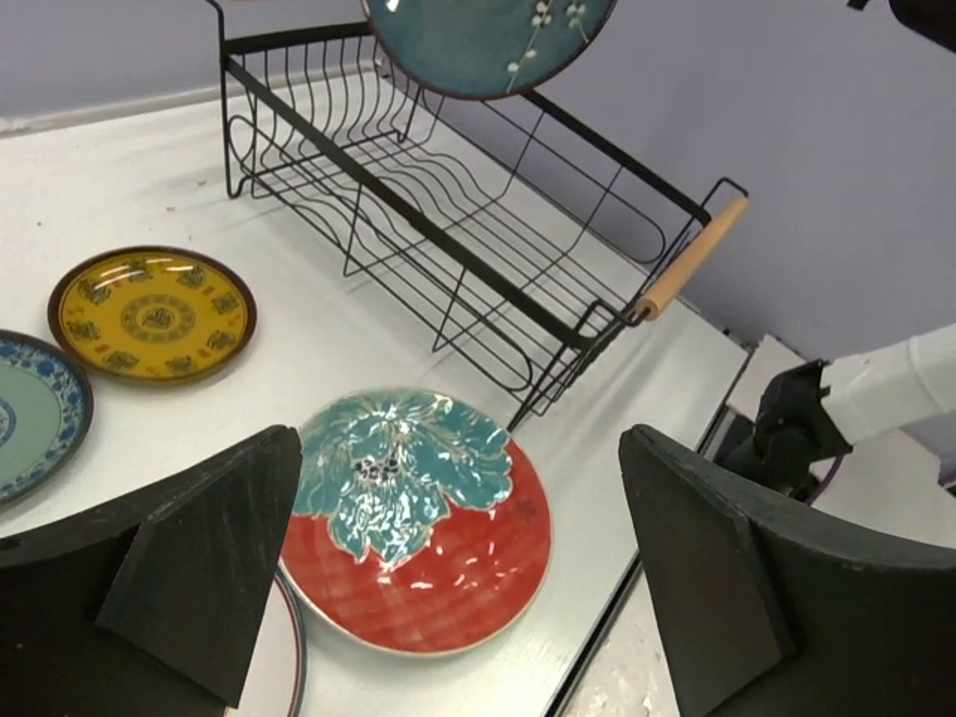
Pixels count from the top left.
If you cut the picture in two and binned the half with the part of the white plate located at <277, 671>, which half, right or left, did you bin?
left
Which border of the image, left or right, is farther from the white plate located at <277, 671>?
right
